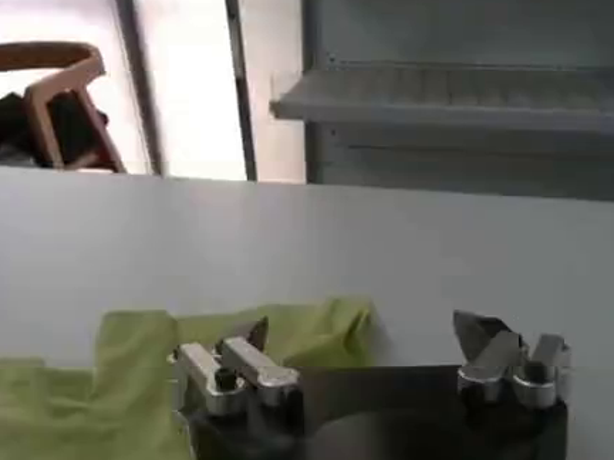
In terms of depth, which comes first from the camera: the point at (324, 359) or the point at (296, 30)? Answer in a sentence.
The point at (324, 359) is in front.
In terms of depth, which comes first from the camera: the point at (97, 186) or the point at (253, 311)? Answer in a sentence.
The point at (253, 311) is in front.
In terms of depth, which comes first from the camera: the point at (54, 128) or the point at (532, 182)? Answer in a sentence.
The point at (532, 182) is in front.
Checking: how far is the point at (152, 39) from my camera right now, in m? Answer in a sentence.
It's about 1.64 meters away.
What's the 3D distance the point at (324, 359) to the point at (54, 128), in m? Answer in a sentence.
The distance is about 1.51 meters.
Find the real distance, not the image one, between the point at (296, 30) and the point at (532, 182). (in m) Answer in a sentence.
I get 0.82 meters.
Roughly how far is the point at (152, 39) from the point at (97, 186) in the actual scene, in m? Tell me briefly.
Just about 1.36 meters.
